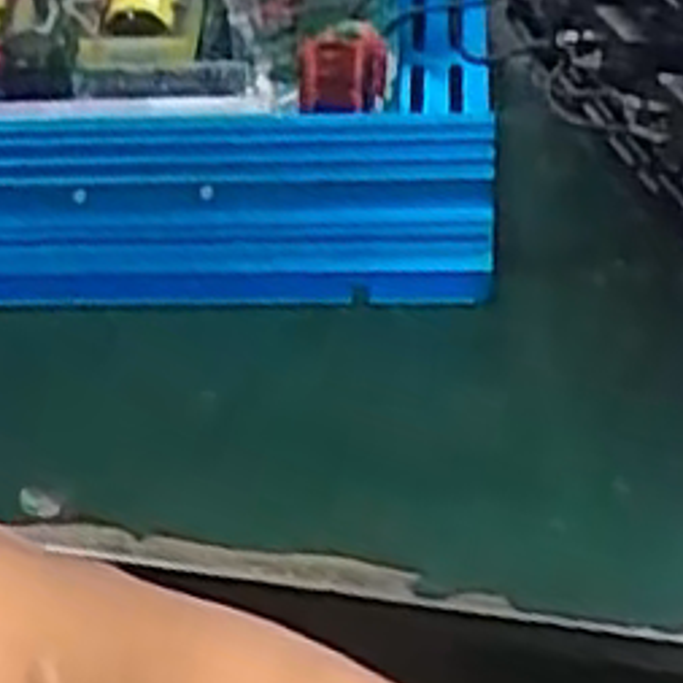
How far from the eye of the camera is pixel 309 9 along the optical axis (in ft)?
2.226

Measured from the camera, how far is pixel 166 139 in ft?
1.859

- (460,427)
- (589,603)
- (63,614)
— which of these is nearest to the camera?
(63,614)

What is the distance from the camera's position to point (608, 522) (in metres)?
0.497

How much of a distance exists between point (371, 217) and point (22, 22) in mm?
180

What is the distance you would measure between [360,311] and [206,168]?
0.261 feet

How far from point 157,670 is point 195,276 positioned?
10.08 inches

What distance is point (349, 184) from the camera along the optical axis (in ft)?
1.873

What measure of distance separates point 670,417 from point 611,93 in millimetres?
131

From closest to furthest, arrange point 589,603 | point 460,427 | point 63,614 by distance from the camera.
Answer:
point 63,614 < point 589,603 < point 460,427

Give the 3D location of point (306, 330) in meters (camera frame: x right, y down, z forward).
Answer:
(-0.013, -0.004, 0.587)

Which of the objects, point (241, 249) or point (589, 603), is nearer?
point (589, 603)

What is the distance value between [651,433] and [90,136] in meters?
0.228

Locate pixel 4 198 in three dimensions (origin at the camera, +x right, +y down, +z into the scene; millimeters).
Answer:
(-126, -54, 578)

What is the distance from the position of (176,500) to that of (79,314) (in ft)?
0.283

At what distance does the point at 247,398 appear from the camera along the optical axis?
0.573m

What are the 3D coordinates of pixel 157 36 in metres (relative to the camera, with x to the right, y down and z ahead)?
(-0.075, -0.124, 0.630)

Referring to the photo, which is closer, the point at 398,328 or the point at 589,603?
the point at 589,603

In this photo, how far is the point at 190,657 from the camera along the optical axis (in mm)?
358

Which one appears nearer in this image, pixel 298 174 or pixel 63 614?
pixel 63 614

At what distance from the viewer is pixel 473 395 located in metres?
0.564

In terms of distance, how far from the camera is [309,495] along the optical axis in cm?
53.7

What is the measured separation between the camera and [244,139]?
22.23 inches
